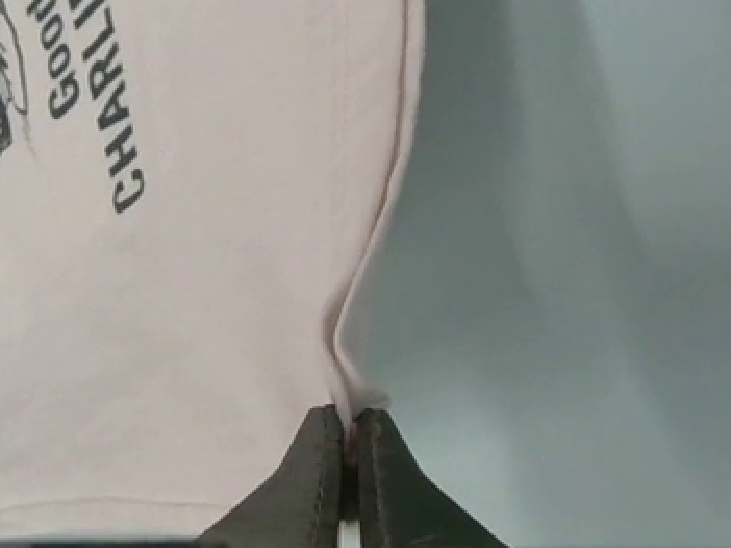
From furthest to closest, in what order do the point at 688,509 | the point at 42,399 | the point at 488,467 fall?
the point at 42,399 > the point at 488,467 > the point at 688,509

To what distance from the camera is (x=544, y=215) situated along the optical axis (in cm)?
20.7

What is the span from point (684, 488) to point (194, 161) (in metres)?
0.171

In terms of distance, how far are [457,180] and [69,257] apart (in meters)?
0.174

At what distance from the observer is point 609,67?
0.186 metres

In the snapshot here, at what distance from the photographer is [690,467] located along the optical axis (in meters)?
0.193

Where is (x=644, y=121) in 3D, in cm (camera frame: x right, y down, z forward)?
(6.2, -3.4, 18.3)

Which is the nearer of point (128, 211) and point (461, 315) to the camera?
point (461, 315)

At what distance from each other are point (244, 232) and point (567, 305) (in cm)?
10.0

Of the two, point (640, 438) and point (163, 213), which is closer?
point (640, 438)

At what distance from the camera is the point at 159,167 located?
0.898 feet

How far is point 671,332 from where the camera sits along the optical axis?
189 millimetres

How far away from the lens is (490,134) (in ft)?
0.696

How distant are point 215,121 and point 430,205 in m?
0.072

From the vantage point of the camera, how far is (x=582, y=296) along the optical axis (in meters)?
0.204

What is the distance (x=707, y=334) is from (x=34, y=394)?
0.949 ft

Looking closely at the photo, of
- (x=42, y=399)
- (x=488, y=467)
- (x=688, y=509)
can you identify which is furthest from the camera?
(x=42, y=399)

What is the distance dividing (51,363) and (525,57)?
0.243m

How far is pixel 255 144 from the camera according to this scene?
0.788ft

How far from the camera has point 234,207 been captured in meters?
0.251

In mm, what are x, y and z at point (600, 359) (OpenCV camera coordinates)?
(59, 22, 204)

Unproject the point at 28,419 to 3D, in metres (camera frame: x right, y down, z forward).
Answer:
(-0.155, 0.067, 0.367)

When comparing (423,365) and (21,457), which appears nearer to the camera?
(423,365)
